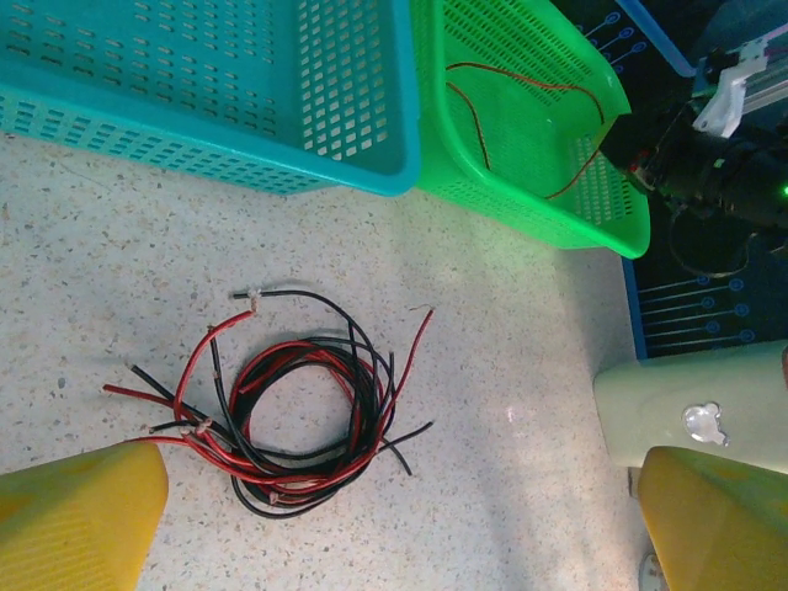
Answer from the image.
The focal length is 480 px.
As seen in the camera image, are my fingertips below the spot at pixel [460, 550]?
No.

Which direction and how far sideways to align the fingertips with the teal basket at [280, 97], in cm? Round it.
10 cm left.

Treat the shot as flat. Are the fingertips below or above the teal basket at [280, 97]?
Below.

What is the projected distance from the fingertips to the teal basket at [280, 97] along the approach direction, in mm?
334 mm.

